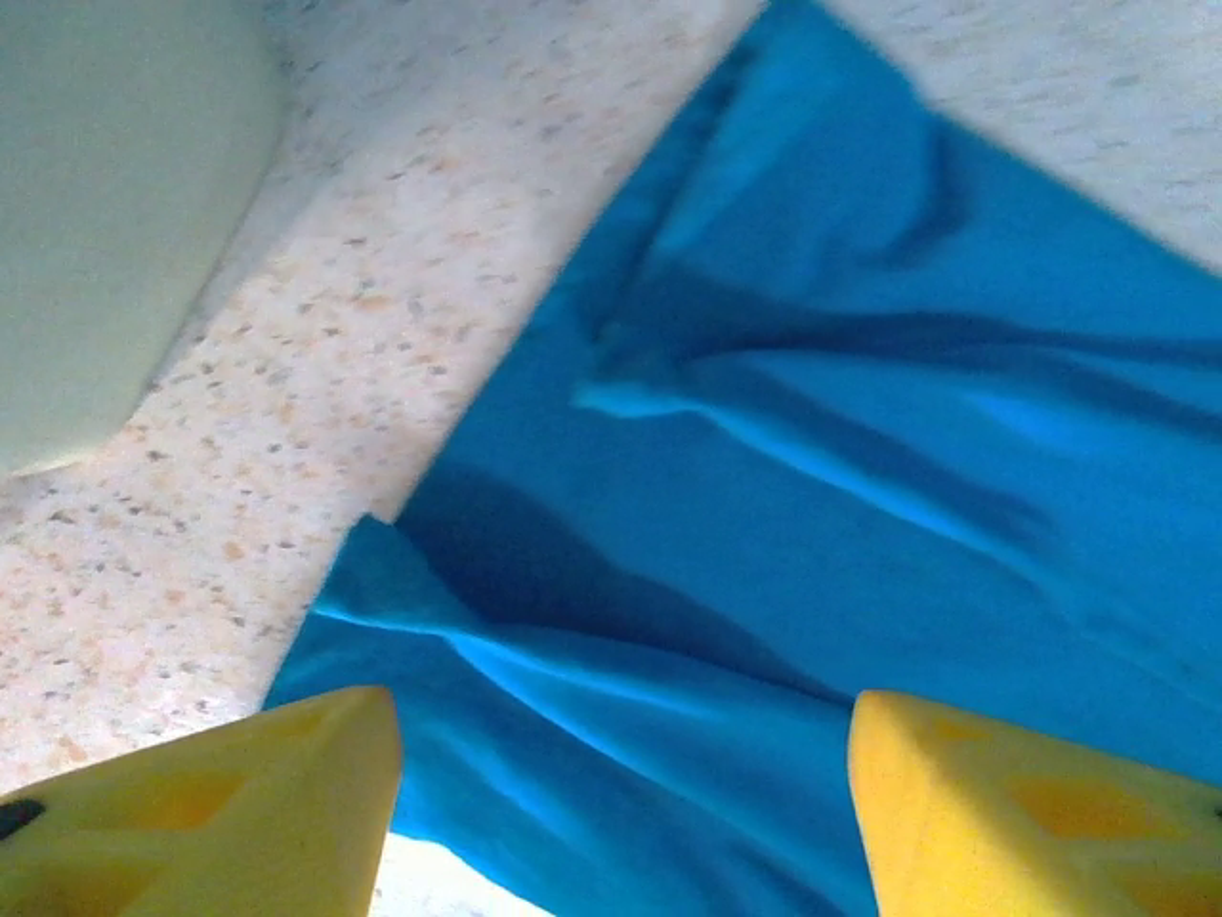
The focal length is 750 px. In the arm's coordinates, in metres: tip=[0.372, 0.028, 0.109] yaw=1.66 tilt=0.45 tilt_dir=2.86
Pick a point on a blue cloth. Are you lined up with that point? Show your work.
Blue cloth: at (802, 497)
Where the gripper would land: (557, 572)
Gap right in the image: about 0.065 m
Gap up in the image: about 0.019 m
Image right, in the arm's axes = (cos(yaw), sin(yaw)) = (cos(1.66), sin(1.66)) = (-0.089, 0.996)
Image up, in the arm's axes = (-sin(yaw), cos(yaw)) = (-0.996, -0.089)
Move = gap right * image right + gap up * image up = 0.065 * (-0.089, 0.996) + 0.019 * (-0.996, -0.089) = (-0.025, 0.063) m
New position = tip + move = (0.372, 0.028) + (-0.025, 0.063) = (0.347, 0.091) m
Length of the move = sqrt((-0.025)^2 + 0.063^2) = 0.068 m
Lined up (within 0.02 m)? 0.068 >= 0.02, so no
